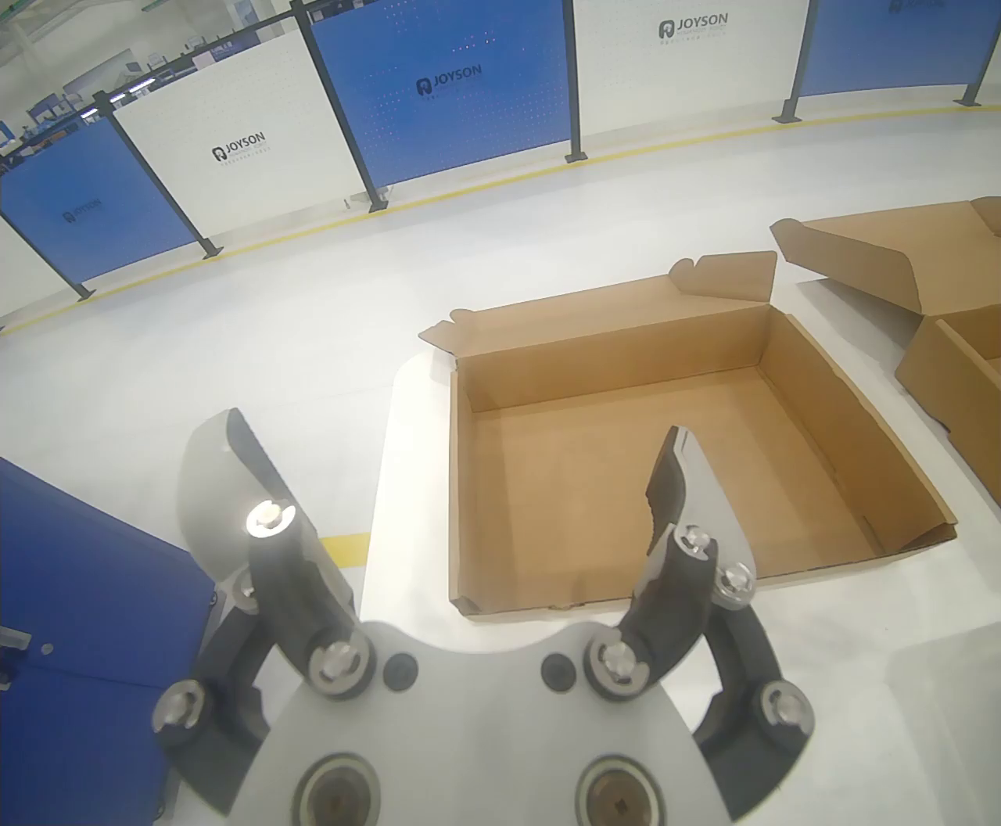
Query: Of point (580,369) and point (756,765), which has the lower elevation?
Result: point (580,369)
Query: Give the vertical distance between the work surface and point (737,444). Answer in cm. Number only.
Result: 0.0
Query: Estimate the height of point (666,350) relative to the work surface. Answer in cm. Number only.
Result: 3.4
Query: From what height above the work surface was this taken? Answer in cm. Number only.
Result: 31.2
